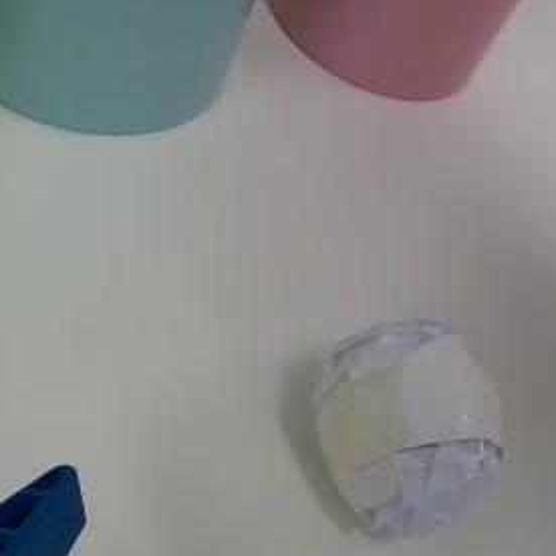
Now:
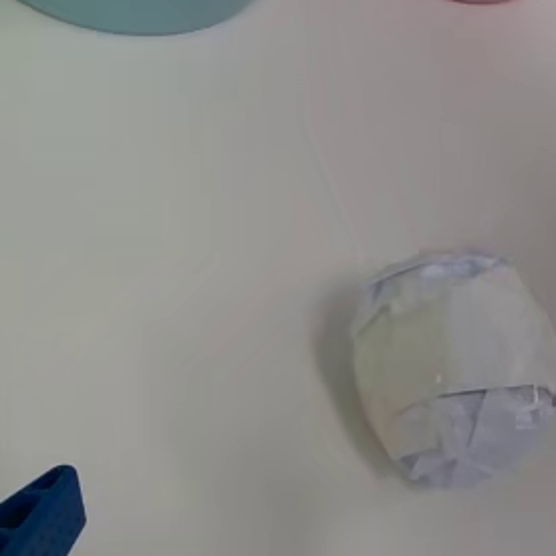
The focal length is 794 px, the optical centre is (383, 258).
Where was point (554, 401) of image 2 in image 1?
[498, 453]
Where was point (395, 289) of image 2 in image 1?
[355, 357]
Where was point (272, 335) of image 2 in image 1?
[243, 404]
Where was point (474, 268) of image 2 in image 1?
[423, 337]
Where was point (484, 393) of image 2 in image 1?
[436, 447]
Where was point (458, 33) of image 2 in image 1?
[401, 127]
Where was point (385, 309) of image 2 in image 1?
[345, 376]
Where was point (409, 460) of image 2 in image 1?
[372, 511]
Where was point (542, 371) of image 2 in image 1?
[487, 426]
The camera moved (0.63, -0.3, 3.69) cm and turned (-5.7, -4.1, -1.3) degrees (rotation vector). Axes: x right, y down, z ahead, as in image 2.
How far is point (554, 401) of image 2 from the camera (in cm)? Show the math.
Same point in image 1: (498, 453)
Lens distortion: small
With the camera's turn undone = (498, 453) rotated by (5.7, 4.1, 1.3) degrees = (550, 376)
Disparity in y = 376 - 401 = -25 px
Pixels from centre = 376 - 258 = 118 px
Depth = (focal length × move down - pixels from centre × move ahead) / disparity = (794 × (-0.3) - 118 × 3.69) / (-25) = (-238.2 - 435.42) / (-25) = -673.62 / (-25) = 26.9 cm
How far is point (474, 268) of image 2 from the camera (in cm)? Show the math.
Same point in image 1: (423, 337)
Lens distortion: small
With the camera's turn undone = (423, 337) rotated by (5.7, 4.1, 1.3) degrees = (479, 259)
Disparity in y = 259 - 268 = -9 px, too small to triangulate
Depth ≈ 26.8 cm
